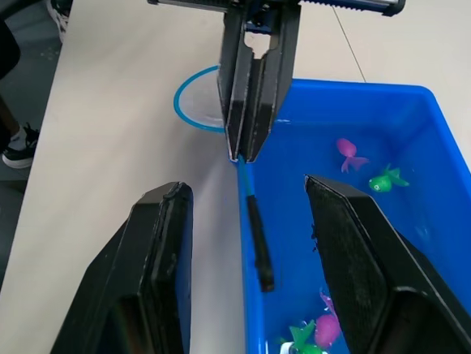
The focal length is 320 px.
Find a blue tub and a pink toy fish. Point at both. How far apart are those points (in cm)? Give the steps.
Blue tub: pixel (395, 123), depth ≈ 33.5 cm
Pink toy fish: pixel (346, 148), depth ≈ 31.8 cm
Gap across the image ≈ 6.4 cm
Depth gap = 33.5 - 31.8 = 1.7 cm
Straight-line distance = √(gap across the image² + depth gap²) = √(6.4² + 1.7²) = 6.6 cm
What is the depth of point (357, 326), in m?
0.067
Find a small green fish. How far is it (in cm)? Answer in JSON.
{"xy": [380, 183], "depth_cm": 30.5}
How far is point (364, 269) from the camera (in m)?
0.064
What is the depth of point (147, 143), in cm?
32.7
